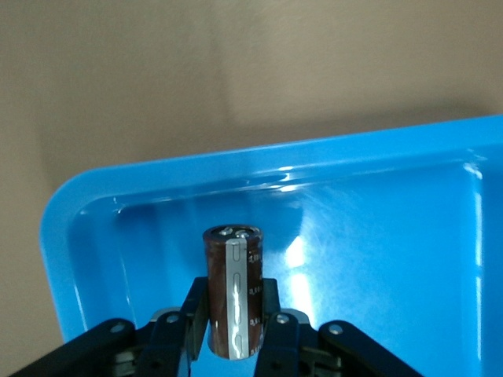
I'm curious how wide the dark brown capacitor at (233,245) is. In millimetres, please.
26 millimeters
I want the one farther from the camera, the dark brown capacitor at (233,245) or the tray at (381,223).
The tray
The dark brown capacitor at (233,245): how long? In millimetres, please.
65 millimeters
